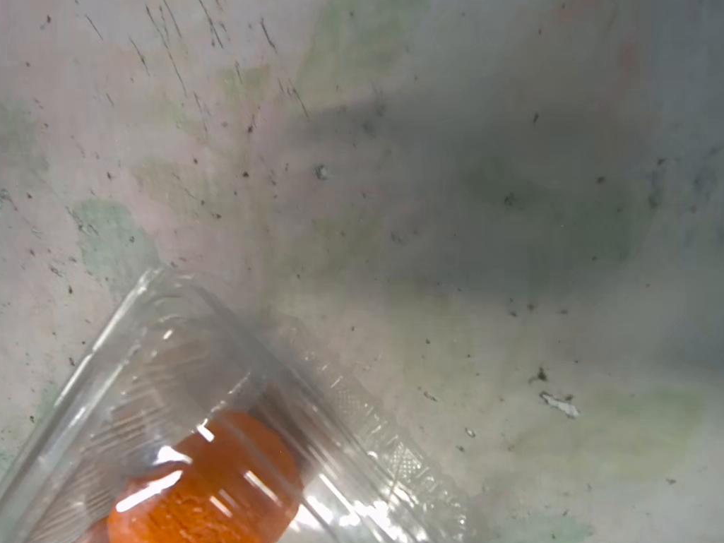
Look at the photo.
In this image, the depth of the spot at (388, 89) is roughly 15 cm.
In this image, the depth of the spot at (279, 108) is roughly 16 cm.
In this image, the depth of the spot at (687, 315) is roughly 13 cm.
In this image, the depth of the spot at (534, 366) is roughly 14 cm.
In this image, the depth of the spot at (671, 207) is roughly 13 cm.
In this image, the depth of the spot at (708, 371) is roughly 13 cm.
